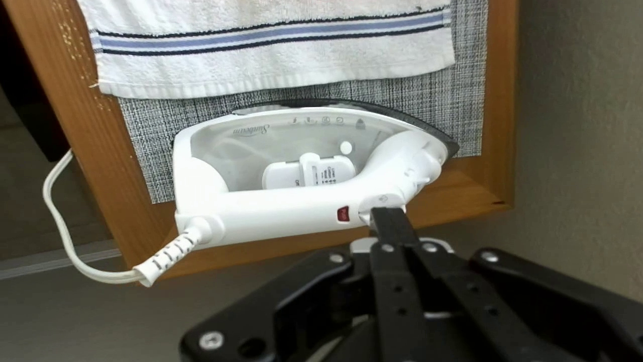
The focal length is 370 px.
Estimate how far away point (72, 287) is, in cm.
90.2
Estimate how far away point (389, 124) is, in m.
0.31
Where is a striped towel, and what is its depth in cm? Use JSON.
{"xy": [182, 48], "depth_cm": 30.6}
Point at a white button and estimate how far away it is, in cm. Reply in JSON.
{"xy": [344, 146], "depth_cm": 29.9}
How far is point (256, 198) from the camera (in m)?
0.24
